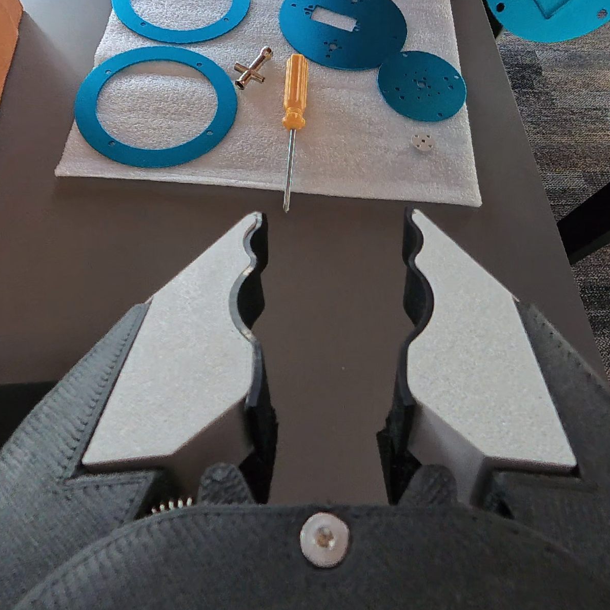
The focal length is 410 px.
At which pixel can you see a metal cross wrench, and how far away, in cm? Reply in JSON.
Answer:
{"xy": [253, 74], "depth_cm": 32.2}

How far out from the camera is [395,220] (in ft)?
0.982

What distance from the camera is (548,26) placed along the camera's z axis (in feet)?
0.626

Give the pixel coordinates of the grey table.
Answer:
(165, 266)

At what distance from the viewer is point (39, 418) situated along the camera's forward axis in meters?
0.076

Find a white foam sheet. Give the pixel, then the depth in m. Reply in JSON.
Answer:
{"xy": [351, 143], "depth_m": 0.315}

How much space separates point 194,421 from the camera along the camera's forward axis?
0.240 feet

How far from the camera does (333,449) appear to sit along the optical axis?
257mm

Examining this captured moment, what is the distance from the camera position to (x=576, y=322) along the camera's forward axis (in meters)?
0.281

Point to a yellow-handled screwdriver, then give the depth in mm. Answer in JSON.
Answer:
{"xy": [294, 101], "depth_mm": 306}

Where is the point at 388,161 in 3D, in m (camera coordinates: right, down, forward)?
(0.070, -0.117, 0.311)

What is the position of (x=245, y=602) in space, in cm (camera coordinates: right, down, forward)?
(-0.6, 3.2, 5.1)

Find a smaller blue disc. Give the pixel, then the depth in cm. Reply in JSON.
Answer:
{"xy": [422, 86], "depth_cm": 33.3}

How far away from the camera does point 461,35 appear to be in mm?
360

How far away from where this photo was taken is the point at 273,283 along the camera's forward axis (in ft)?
0.932

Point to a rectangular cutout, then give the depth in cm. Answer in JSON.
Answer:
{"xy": [334, 20], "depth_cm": 35.4}
